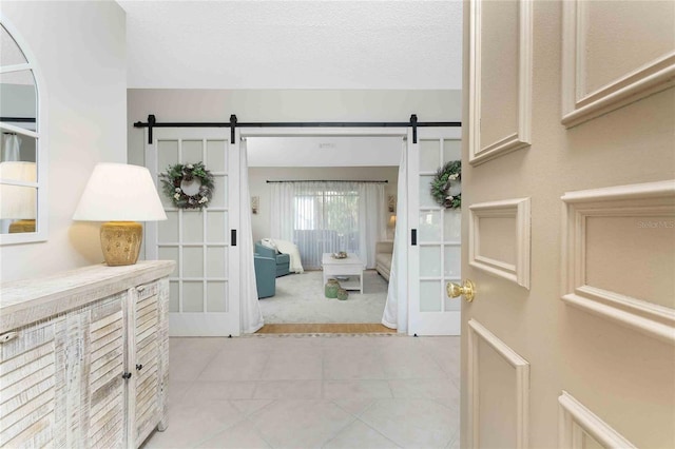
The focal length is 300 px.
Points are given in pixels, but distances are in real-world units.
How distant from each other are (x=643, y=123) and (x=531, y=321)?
1.23 feet

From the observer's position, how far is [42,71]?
4.12ft

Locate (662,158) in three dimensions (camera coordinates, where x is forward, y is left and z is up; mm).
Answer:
(338, -369, 75)

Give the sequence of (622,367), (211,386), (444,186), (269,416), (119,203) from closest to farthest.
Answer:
(622,367) < (119,203) < (269,416) < (211,386) < (444,186)

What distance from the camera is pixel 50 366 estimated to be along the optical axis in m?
0.92

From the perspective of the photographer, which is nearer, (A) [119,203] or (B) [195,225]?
(A) [119,203]

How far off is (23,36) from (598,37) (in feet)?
6.04

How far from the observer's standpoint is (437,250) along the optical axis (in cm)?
296

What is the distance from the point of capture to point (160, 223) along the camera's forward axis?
114 inches

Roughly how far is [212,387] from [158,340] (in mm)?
710

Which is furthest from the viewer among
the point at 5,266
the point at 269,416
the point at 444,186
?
the point at 444,186

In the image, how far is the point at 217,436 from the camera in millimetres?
1555

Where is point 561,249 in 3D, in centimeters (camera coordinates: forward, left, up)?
(49, -37, -4)

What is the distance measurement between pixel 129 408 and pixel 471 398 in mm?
1408

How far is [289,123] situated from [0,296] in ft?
7.84

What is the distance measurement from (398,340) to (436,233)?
1.10 meters

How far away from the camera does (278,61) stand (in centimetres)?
240

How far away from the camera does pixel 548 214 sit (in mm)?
516

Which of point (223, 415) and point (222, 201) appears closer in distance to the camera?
point (223, 415)

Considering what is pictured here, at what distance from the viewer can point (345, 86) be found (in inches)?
112

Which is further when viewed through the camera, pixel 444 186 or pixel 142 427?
pixel 444 186

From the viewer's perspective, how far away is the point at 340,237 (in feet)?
24.2

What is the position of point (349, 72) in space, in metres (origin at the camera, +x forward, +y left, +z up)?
(2.56, -0.10, 1.31)
